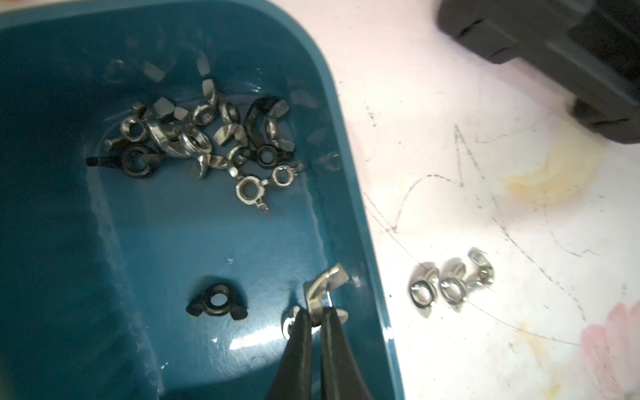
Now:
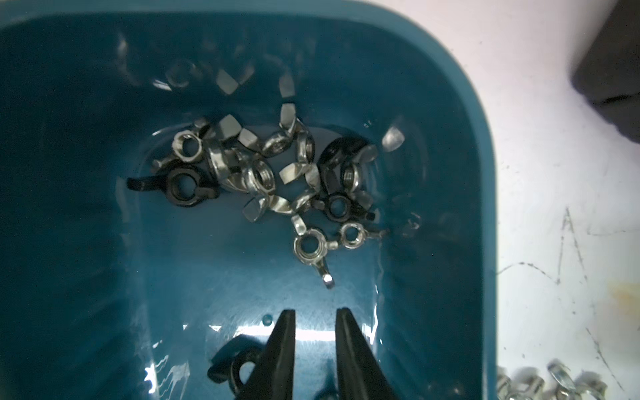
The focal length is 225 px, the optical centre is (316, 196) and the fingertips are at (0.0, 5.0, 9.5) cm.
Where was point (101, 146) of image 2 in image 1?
[61, 135]
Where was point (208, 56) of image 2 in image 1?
[133, 52]
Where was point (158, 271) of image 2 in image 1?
[130, 235]
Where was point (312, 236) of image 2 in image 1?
[250, 182]
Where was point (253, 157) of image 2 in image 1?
[186, 126]
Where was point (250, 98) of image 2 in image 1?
[177, 82]
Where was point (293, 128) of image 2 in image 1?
[214, 97]
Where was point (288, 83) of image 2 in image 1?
[204, 64]
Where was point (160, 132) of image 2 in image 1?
[108, 119]
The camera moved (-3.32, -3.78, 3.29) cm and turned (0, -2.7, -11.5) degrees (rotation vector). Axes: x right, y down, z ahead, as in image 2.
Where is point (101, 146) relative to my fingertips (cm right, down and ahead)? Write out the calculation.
Match in image 1: (61, 135)
Lens distortion: small
Corrected for the turn = (61, 135) rotated by (0, 2.7, 11.5) degrees = (100, 92)
Disparity in y = 92 - 146 = -54 px
Pixels from centre = 92 - 196 = -104 px
Depth = (focal length × move down - pixels from centre × move ahead) / disparity = (225 × (-3.78) - (-104) × 3.29) / (-54) = (-850.5 - (-342.16)) / (-54) = -508.34 / (-54) = 9.4 cm
Right of the camera = (x - centre x) × depth / focal length = (101 - 316) × 9.4 / 225 = -9.0 cm
Down from the camera = (y - centre y) × depth / focal length = (146 - 196) × 9.4 / 225 = -2.1 cm
Offset = (right, down, depth) - fingertips = (-9.0, -2.1, 9.4) - (0.0, 5.0, 9.5) = (-9.0, -7.1, -0.1) cm
Between the fingers? no
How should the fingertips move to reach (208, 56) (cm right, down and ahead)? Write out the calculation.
Match in image 1: (133, 52)
Lens distortion: small, but non-square pixels can throw off triangulation
Depth ≈ 7.8 cm
Right of the camera ≈ -3.7 cm
Down from the camera ≈ -4.5 cm
Offset = (right, down, depth) - fingertips = (-3.7, -4.5, 7.8) - (0.0, 5.0, 9.5) = (-3.7, -9.5, -1.7) cm
Between the fingers? no
